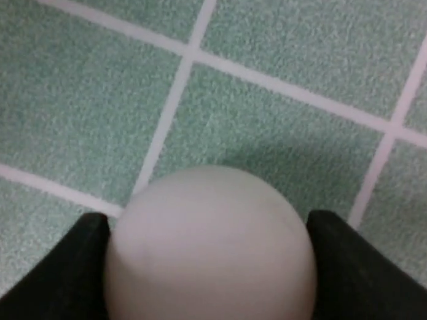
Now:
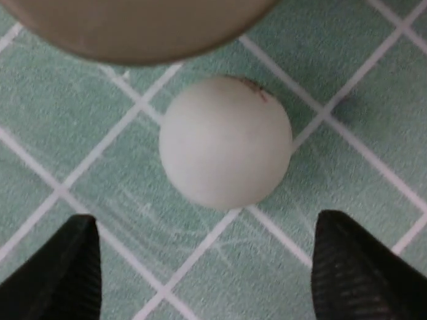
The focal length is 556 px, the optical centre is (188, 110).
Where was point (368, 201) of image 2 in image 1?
[41, 235]
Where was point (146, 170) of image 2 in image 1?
out of view
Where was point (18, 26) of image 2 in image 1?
out of view
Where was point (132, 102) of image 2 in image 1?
out of view
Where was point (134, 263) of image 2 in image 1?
out of view
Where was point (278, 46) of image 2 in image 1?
out of view
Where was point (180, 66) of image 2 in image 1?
out of view
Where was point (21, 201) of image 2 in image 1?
out of view
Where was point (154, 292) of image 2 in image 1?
out of view
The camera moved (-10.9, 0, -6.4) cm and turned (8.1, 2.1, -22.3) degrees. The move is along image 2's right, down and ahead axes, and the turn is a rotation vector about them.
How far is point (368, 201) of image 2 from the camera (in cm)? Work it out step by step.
Same point in image 1: (41, 235)
Lens distortion: small
Without the rotation = (41, 235) rotated by (-8.1, -2.1, 22.3) degrees = (-40, 247)
Disparity in x = -40 - 368 = -408 px
Pixels from centre = -40 - 188 = -228 px
Depth = (focal length * move right - pixels from centre * move ahead) / disparity = (556 * (-10.9) - (-228) * (-6.4)) / (-408) = (-6060.4 - 1459.2) / (-408) = -7519.6 / (-408) = 18.4 cm
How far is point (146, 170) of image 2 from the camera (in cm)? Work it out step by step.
Same point in image 1: out of view, so can't triangulate
Depth: about 18.4 cm
